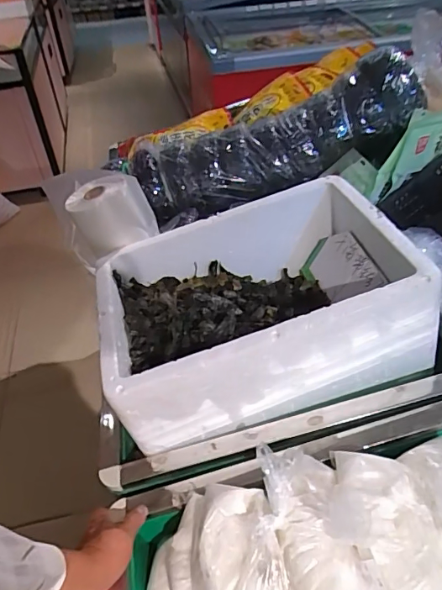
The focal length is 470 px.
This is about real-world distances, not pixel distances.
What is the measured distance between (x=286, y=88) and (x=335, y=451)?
3.679 ft

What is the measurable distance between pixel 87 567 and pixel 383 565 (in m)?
0.30

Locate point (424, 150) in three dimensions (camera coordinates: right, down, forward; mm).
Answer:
(400, -285, 925)

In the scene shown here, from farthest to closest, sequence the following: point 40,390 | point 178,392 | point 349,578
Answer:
point 40,390 → point 178,392 → point 349,578

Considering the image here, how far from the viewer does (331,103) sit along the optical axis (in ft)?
3.54

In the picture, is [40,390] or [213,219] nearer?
[213,219]

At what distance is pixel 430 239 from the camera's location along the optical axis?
855mm

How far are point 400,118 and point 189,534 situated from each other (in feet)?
3.20

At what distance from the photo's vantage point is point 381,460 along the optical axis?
54.8 cm

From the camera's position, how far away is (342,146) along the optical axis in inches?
42.82

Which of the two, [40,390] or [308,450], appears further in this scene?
[40,390]

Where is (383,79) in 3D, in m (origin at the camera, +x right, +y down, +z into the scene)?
(0.364, -0.483, 1.055)

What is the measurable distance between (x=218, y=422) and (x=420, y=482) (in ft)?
0.85

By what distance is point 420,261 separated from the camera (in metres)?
0.62

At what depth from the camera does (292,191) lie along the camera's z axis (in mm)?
829

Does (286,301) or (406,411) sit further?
(286,301)

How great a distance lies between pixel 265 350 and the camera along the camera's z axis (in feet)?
1.92

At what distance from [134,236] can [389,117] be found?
2.178ft

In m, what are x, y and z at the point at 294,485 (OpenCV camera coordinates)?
(0.084, 0.217, 0.536)

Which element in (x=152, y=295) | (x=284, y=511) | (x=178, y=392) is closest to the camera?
(x=284, y=511)

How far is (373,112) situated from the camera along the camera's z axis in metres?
1.08

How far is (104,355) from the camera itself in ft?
2.04
